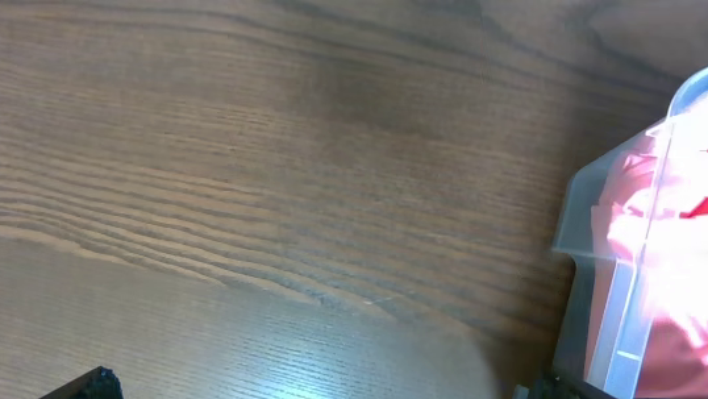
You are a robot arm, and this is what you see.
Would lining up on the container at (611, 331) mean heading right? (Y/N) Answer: Y
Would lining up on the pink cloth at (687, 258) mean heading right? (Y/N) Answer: Y
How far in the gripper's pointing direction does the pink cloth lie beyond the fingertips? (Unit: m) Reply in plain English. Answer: The gripper's remaining advance to be level with the pink cloth is 0.114 meters.
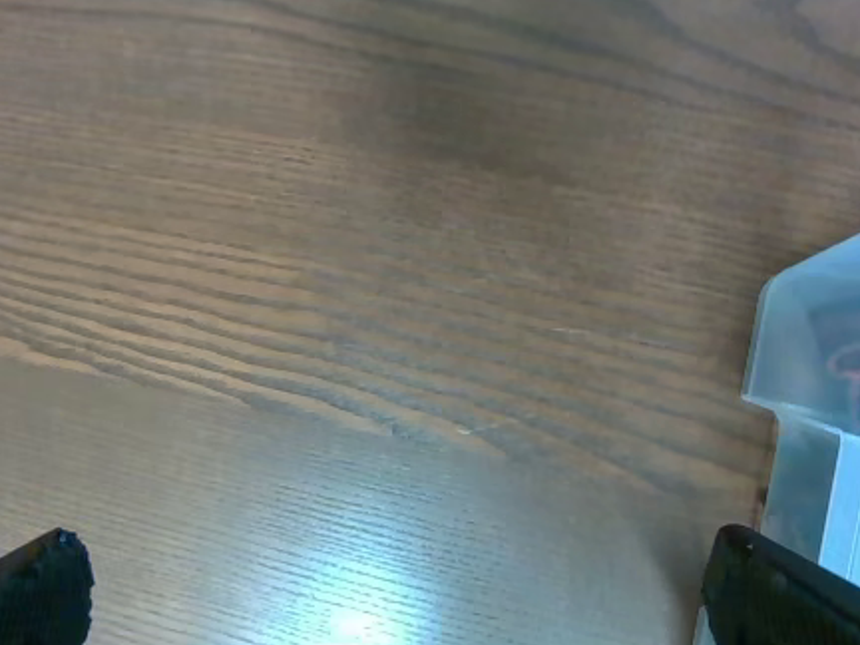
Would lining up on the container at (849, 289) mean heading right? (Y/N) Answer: Y
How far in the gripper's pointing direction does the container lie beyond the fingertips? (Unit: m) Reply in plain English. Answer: The gripper's remaining advance to be level with the container is 0.150 meters.
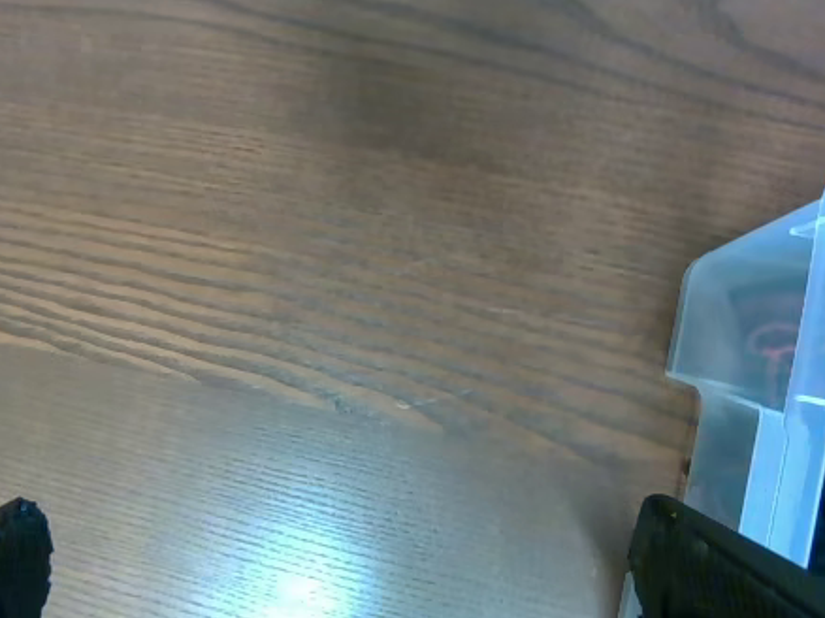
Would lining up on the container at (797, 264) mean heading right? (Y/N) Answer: Y
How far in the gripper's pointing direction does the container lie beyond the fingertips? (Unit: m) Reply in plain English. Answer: The gripper's remaining advance to be level with the container is 0.124 meters.
